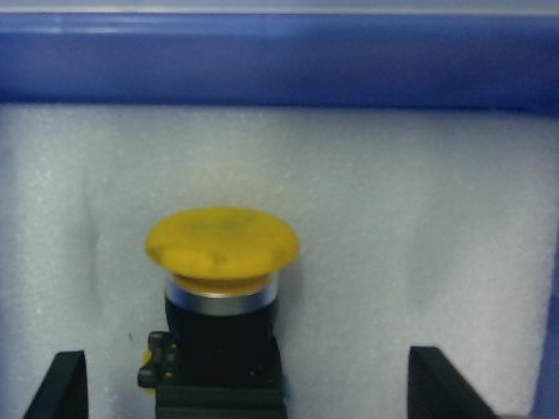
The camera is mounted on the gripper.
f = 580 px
Q1. If the arm on the image's left takes whichever of the two is further left, which does it take, the yellow button @ (208, 244) or the foam liner?
[A] the yellow button
[B] the foam liner
A1. A

Q2. Of the foam liner or the yellow button @ (208, 244), which would a right-moving sweep hit last?
[A] the yellow button
[B] the foam liner
A2. B

